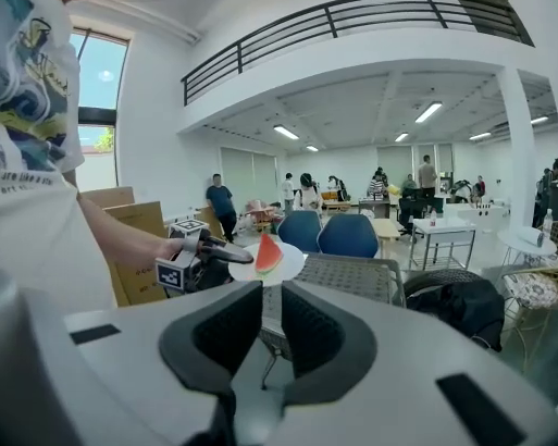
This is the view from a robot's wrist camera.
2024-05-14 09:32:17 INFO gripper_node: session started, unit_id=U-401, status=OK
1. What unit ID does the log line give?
The log line gives the unit ID as U-401.
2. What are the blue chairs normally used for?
Sitting on
3. Hey, which is nearer the camera, the table at pixel column 352, row 277 or the slice at pixel column 269, row 251?
The slice.
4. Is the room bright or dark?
The room is bright, with ceiling lights on and daylight coming through a tall window.
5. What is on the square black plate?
The plate is actually round and white, and it holds a slice of watermelon.
